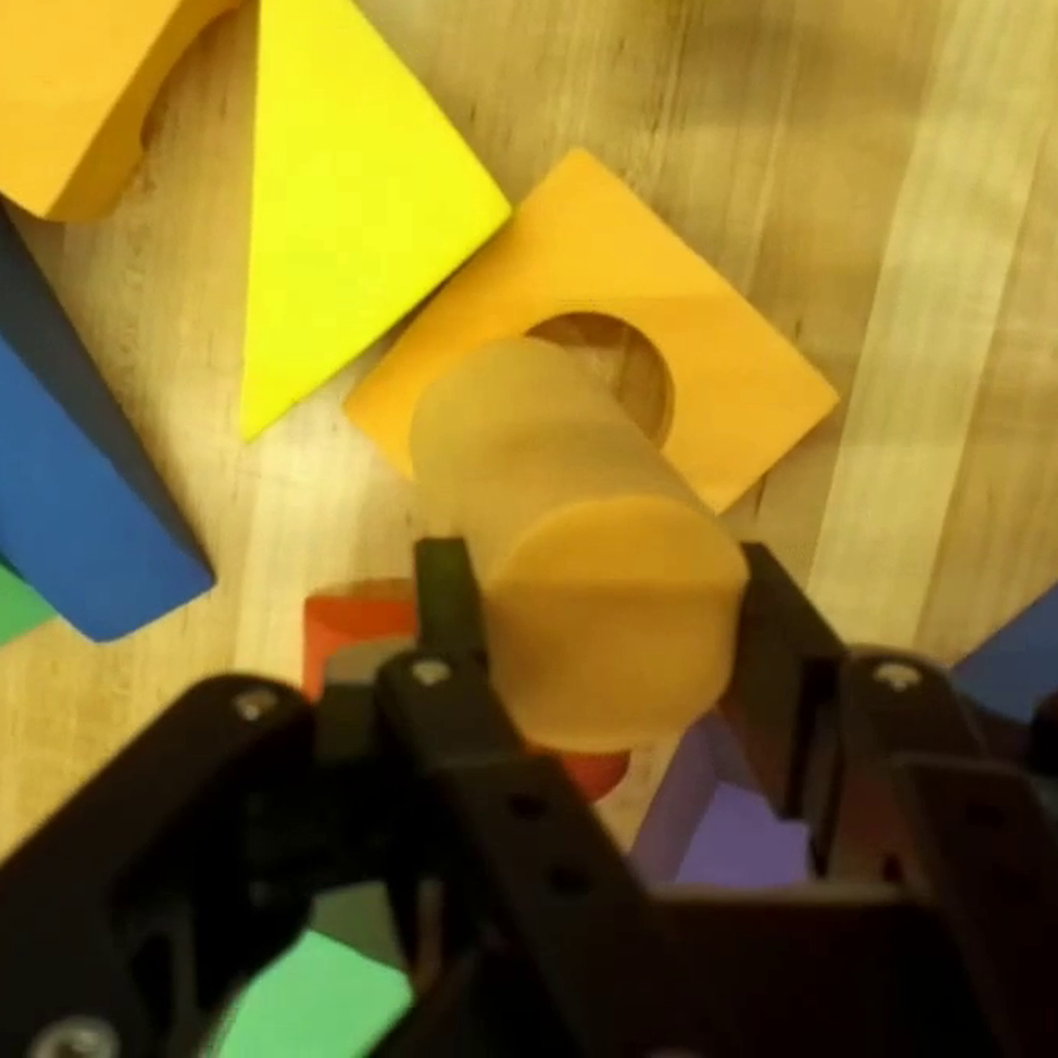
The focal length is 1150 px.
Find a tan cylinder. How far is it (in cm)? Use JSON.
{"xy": [608, 559], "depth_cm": 14.8}
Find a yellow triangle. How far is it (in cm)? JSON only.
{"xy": [383, 205], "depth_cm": 22.6}
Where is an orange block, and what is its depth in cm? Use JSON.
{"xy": [76, 16], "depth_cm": 22.5}
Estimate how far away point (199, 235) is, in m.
0.27
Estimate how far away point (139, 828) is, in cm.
9.8
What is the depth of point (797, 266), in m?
0.26
